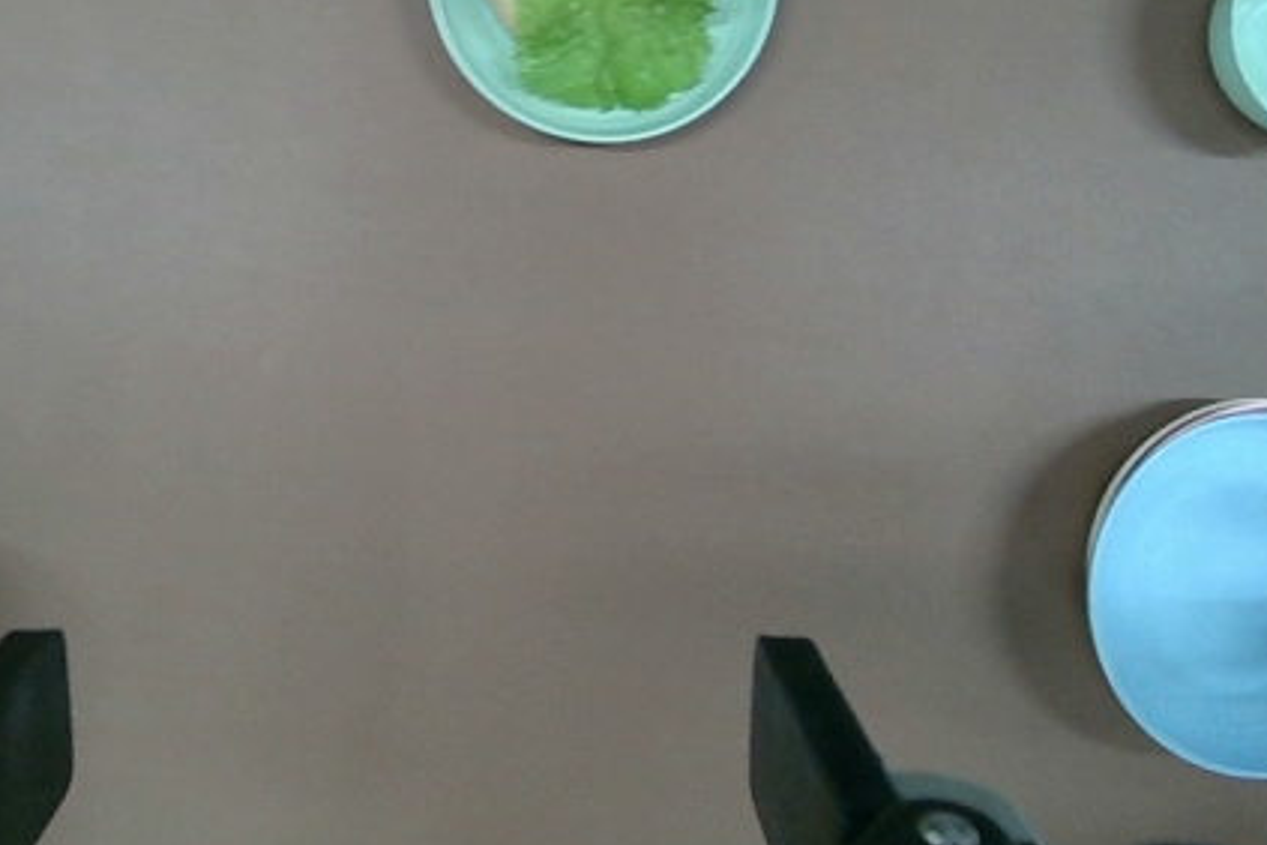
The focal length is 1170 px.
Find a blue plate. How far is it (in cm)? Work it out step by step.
Location: (1262, 561)
Edge pixels: (1259, 415), (1259, 777)
Size in pixels = 777 - 415 = 362 px
True size: about 20.4 cm
Depth = focal length * true size / size in pixels = 1170 * 20.4 / 362 = 65.9 cm
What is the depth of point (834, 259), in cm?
67.9
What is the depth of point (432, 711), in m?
0.666
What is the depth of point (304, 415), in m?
0.667
